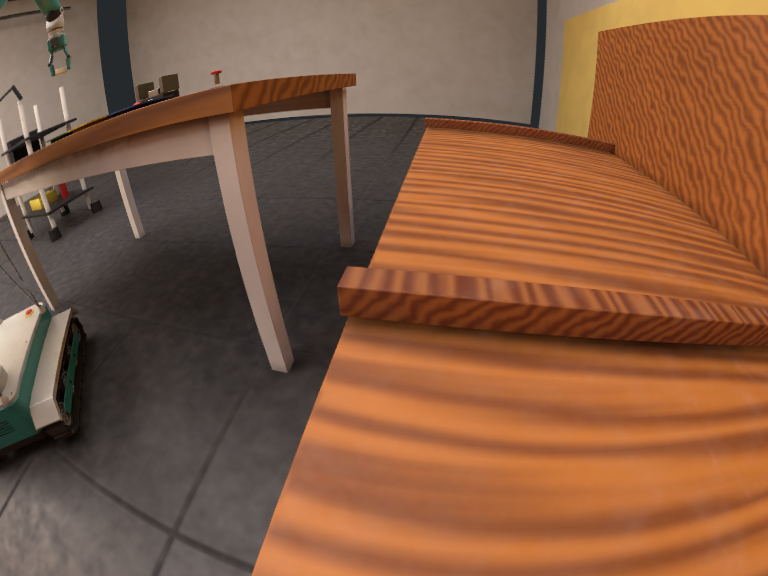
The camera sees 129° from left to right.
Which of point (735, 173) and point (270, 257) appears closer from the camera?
point (735, 173)

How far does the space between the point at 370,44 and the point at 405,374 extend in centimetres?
621.1

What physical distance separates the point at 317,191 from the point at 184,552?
1981mm

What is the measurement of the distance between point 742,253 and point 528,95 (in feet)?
18.431

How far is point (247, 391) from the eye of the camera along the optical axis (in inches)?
32.99

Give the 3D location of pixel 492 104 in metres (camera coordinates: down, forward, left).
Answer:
(-3.160, 5.095, -1.869)

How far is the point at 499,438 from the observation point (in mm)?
251

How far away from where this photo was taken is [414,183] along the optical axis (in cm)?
75.9

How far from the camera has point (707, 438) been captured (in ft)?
0.681

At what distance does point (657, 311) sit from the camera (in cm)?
29.6

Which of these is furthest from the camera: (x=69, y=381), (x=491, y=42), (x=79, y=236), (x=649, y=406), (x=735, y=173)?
(x=491, y=42)

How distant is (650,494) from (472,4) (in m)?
6.339

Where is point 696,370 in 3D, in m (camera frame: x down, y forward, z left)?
(0.099, 0.279, -0.374)

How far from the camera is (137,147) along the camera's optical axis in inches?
22.56

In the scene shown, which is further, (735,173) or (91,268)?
(91,268)

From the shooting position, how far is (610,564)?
147 mm

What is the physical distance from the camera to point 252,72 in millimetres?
5349

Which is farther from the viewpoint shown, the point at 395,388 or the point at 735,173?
the point at 735,173

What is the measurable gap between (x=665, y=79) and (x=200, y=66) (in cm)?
766.2

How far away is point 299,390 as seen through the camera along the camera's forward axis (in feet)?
2.780

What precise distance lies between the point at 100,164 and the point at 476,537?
1.009 meters

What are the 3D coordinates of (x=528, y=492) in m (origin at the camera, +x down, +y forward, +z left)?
(0.154, 0.209, -0.109)

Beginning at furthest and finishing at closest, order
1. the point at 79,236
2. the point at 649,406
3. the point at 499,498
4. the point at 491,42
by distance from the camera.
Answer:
the point at 491,42
the point at 79,236
the point at 649,406
the point at 499,498
